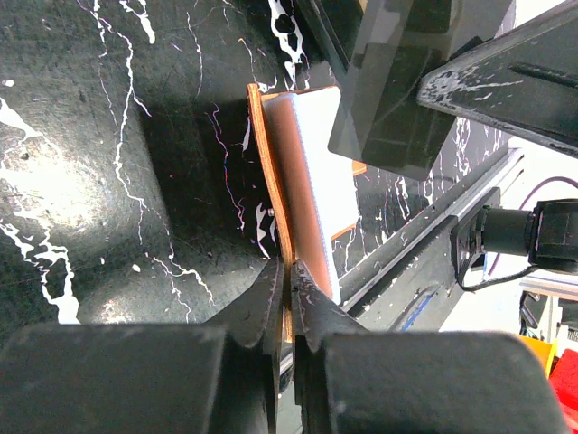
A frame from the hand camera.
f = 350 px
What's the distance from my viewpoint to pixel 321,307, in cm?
Approx. 9.1 cm.

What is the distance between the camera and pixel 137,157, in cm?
Approx. 15.5 cm.

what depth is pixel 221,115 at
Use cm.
Approx. 18.4 cm.

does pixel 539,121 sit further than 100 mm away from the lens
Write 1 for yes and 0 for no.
1

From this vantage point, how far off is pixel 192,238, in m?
Approx. 0.179 m.

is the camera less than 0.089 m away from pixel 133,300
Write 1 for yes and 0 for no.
0

